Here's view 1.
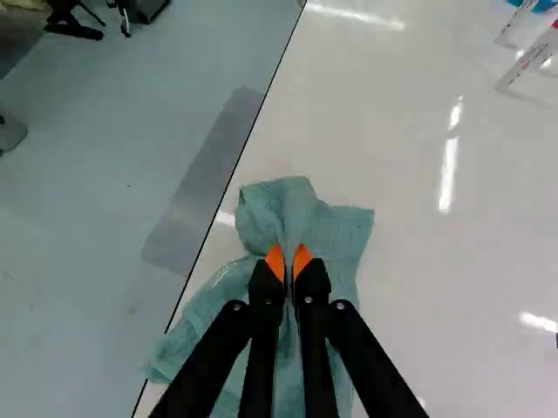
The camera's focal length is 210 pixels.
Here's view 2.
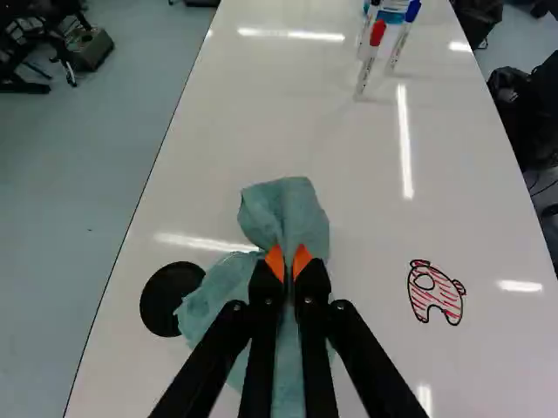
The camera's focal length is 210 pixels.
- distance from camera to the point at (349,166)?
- The point at (349,166) has a depth from the camera of 13.1 inches.
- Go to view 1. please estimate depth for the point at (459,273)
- The estimated depth of the point at (459,273) from the camera is 8.7 inches.
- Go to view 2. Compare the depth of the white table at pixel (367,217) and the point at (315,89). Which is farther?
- Between the point at (315,89) and the white table at pixel (367,217), the one that lies farther from the camera is the point at (315,89).
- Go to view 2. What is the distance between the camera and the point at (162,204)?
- From where the picture was taken, the point at (162,204) is about 12.2 inches away.
